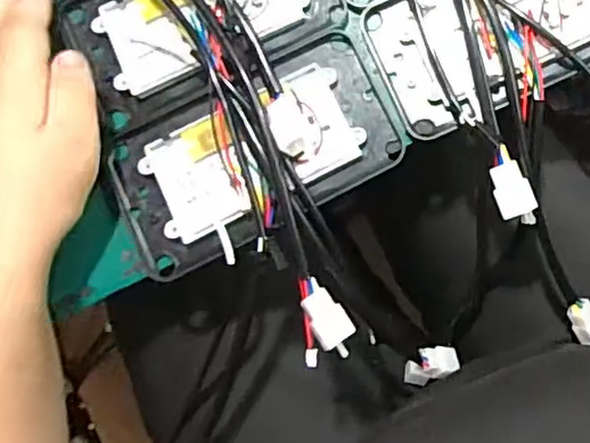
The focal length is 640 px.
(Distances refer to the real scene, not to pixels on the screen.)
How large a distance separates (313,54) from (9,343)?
0.205m

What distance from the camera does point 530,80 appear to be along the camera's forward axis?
0.332 meters

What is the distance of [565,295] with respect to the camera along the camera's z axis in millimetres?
382

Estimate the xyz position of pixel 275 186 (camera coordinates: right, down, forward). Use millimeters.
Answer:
(-9, -21, 364)

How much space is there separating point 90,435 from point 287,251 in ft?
2.475

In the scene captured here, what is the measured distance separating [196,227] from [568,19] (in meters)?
0.241

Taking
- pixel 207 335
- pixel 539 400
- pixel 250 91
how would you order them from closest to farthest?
pixel 539 400 < pixel 250 91 < pixel 207 335

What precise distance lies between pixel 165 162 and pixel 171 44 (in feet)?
0.229

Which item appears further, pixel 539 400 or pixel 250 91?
pixel 250 91

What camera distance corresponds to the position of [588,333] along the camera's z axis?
38.7 centimetres

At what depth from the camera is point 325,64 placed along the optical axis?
0.371 meters

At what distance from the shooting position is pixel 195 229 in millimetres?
385

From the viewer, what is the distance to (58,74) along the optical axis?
366 millimetres

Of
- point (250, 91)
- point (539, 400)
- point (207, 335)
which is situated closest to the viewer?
point (539, 400)

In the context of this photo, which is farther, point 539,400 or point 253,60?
point 253,60

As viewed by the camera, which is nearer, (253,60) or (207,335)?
(253,60)

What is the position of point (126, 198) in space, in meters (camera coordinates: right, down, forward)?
(-0.091, -0.016, 0.400)

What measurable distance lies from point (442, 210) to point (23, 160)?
24.5 centimetres

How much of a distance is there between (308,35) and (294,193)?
9.3 cm

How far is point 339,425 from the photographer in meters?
0.460

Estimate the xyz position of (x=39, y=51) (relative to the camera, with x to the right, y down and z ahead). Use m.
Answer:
(-0.131, -0.092, 0.369)

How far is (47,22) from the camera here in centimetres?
37.9

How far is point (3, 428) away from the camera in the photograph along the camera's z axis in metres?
0.368
